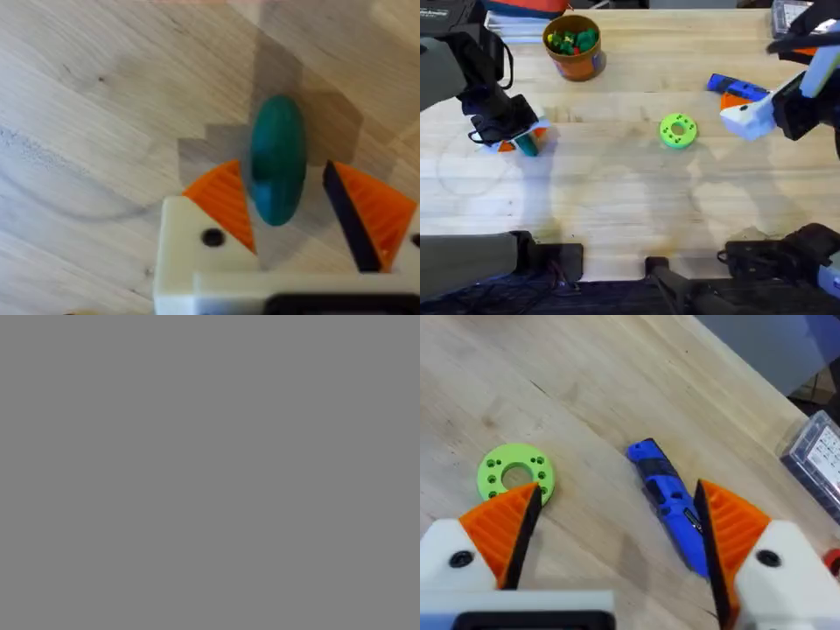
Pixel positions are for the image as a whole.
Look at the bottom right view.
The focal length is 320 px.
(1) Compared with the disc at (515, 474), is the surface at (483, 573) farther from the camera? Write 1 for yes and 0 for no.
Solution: 0
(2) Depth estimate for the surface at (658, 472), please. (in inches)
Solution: about 17.1 inches
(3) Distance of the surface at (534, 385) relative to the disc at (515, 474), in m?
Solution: about 0.133 meters
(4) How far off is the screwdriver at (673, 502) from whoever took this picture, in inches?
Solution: about 16.7 inches
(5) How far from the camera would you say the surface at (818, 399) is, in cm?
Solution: about 175.2 centimeters
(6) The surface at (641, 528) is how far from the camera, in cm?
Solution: about 44.0 centimeters
